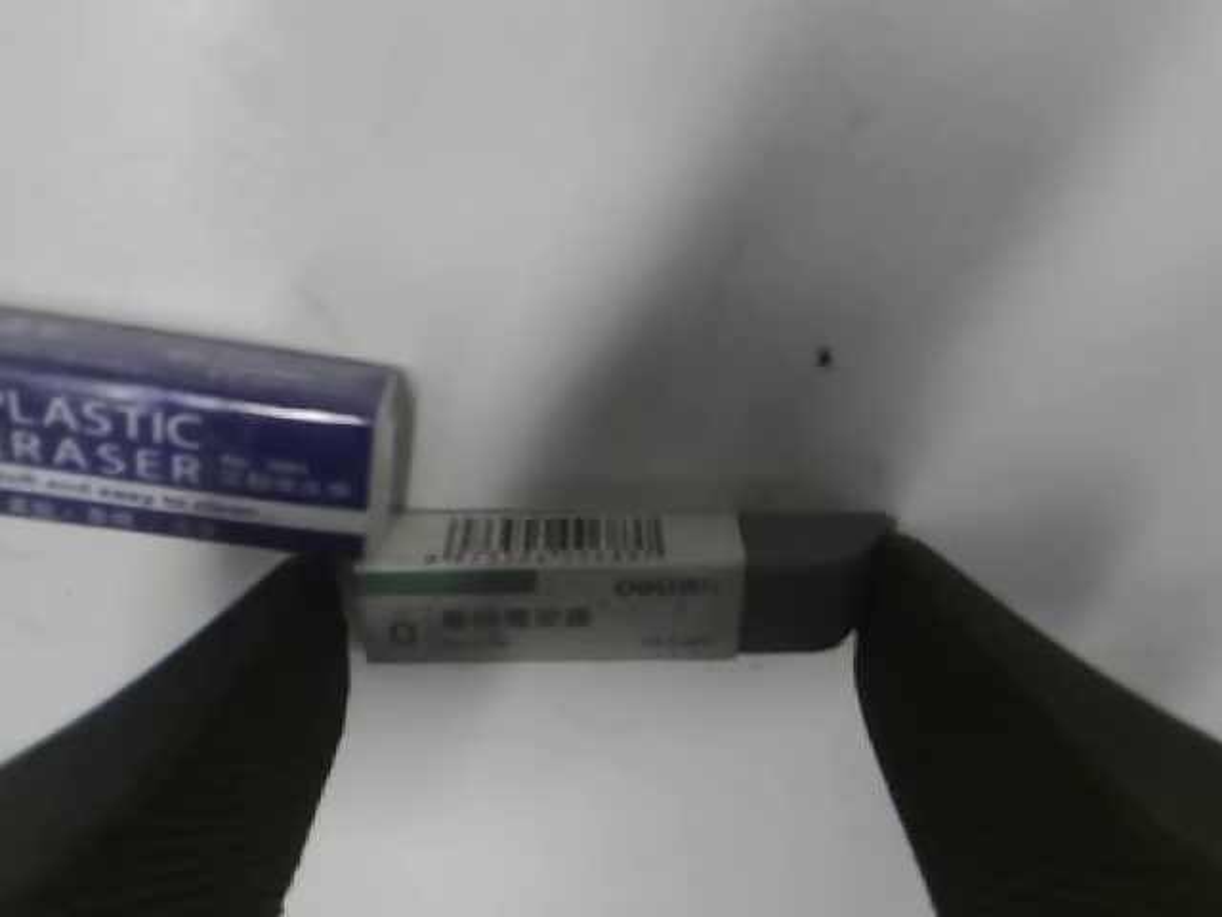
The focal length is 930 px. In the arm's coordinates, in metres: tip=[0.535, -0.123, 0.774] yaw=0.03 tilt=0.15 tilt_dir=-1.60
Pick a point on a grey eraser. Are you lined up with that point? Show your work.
Grey eraser: at (611, 583)
Spot straight below the gripper: (605, 619)
Error right in the picture ~ 0.001 m
Error up in the picture ~ 0.010 m
Picture right, in the arm's axes = (cos(yaw), sin(yaw)) = (cos(0.03), sin(0.03)) = (1.000, 0.030)
Picture up, in the arm's axes = (-sin(yaw), cos(yaw)) = (-0.030, 1.000)
Move = error right * picture right + error up * picture up = 0.001 * (1.000, 0.030) + 0.010 * (-0.030, 1.000) = (0.001, 0.010) m
Goal = tip + move = (0.535, -0.123) + (0.001, 0.010) = (0.536, -0.113) m
Length of the move = sqrt(0.001**2 + 0.010**2) = 0.010 m
Lined up (within 0.02 m)? 0.010 < 0.02, so yes
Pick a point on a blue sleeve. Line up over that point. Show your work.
Blue sleeve: at (193, 449)
Spot straight below the gripper: (605, 619)
Error right in the picture ~ -0.043 m
Error up in the picture ~ 0.030 m
Picture right, in the arm's axes = (cos(yaw), sin(yaw)) = (cos(0.03), sin(0.03)) = (1.000, 0.030)
Picture up, in the arm's axes = (-sin(yaw), cos(yaw)) = (-0.030, 1.000)
Move = error right * picture right + error up * picture up = -0.043 * (1.000, 0.030) + 0.030 * (-0.030, 1.000) = (-0.044, 0.029) m
Goal = tip + move = (0.535, -0.123) + (-0.044, 0.029) = (0.491, -0.094) m
Length of the move = sqrt((-0.044)**2 + 0.029**2) = 0.053 m
Lined up before moving (within 0.02 m)? 0.053 >= 0.02, so no
